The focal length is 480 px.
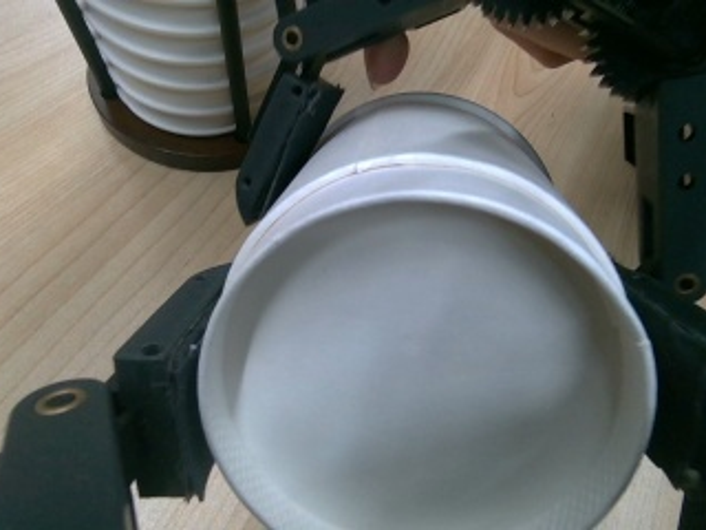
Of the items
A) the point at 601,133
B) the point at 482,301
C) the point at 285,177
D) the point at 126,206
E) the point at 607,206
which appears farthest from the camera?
the point at 601,133

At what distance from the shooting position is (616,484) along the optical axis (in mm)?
66

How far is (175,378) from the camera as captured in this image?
6.8 centimetres

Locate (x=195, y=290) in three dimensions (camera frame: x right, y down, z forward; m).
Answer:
(-0.028, 0.005, 0.086)

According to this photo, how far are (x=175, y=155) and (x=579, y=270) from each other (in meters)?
0.19

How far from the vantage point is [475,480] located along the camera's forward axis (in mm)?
72

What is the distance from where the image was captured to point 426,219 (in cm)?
6.0

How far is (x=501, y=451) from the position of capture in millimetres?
70

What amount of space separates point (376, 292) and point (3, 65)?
0.26 meters

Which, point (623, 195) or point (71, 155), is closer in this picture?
point (71, 155)

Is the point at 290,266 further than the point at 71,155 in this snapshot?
No

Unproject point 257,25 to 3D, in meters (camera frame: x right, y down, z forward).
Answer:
(-0.035, -0.088, 0.177)

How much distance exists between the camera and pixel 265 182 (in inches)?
4.75

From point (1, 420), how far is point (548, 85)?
12.11 inches

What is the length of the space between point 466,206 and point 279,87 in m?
0.07

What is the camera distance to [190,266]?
0.20m

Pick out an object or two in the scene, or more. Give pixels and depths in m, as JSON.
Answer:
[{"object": "white paper cup", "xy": [426, 341], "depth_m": 0.065}]

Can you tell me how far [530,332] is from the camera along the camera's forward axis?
6.4 cm
